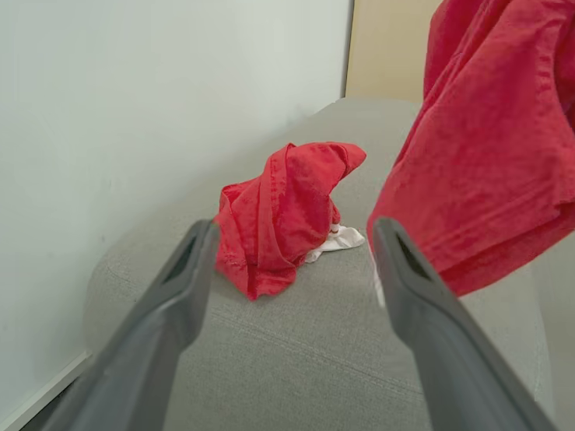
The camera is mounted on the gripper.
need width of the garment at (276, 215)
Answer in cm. 10.9 centimeters.
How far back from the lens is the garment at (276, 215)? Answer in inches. 16.2 inches.
